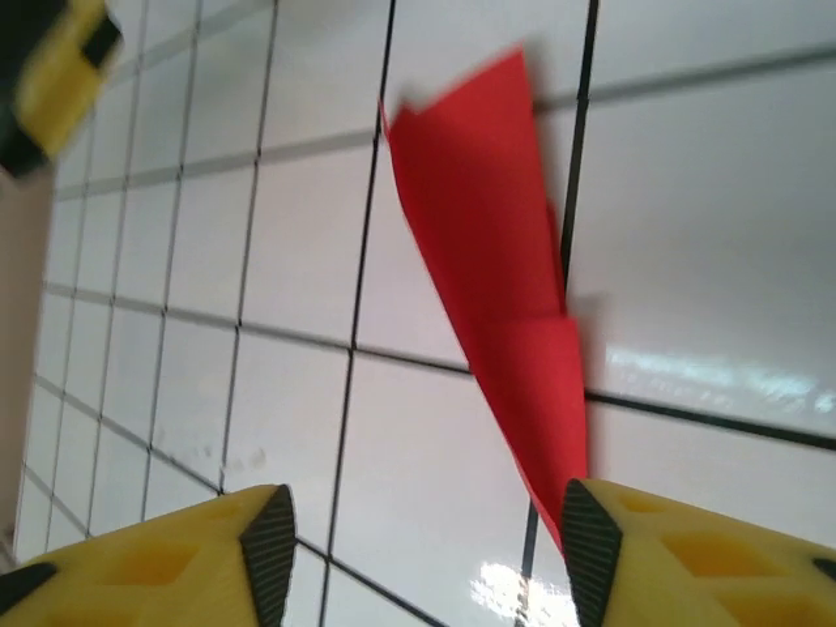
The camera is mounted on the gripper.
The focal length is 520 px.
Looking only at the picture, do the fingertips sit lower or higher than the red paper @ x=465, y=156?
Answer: The fingertips are lower in the picture.
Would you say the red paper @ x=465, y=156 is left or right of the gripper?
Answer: Right.
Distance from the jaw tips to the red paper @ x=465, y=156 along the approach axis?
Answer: Roughly 5.7in ahead of the tips.
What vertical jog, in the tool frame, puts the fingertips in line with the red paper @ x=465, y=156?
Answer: Go 1.5in up.
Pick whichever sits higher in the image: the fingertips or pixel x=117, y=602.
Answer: The fingertips are higher in the image.
